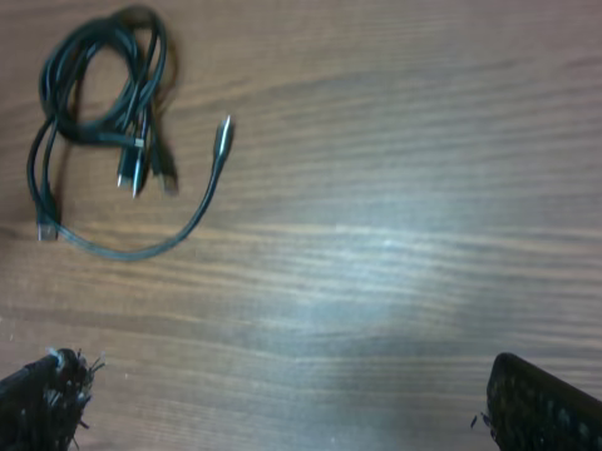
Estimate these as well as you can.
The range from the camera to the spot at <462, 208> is 27 cm.
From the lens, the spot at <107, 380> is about 30 cm away.
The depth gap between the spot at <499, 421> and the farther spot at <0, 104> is 28 cm.
